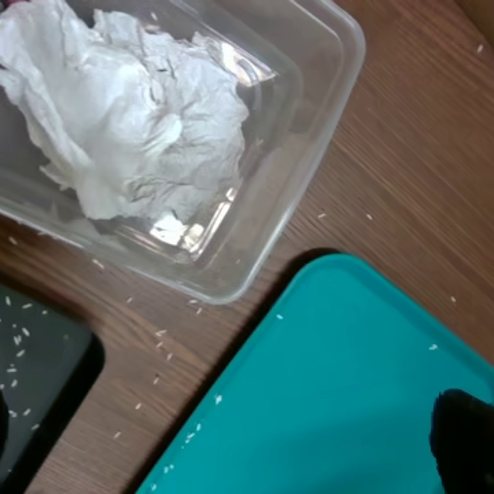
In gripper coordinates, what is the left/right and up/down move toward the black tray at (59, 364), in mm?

left 125 millimetres, down 160 millimetres

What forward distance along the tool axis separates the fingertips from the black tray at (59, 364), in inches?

7.8 inches

